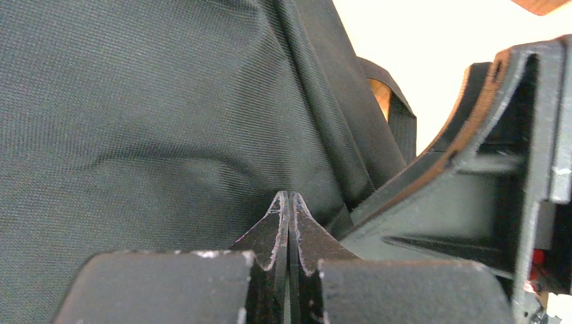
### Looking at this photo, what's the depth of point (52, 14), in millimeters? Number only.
95

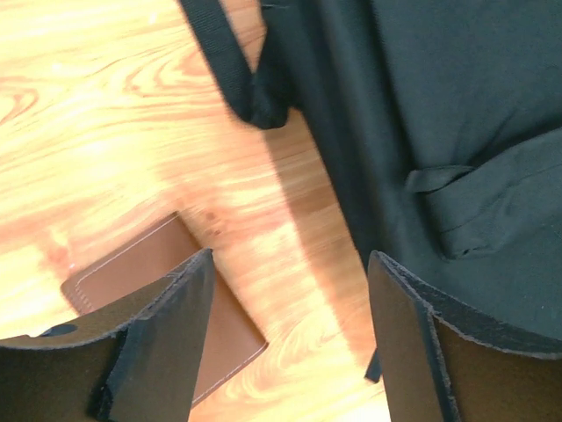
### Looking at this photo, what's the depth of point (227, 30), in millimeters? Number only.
248

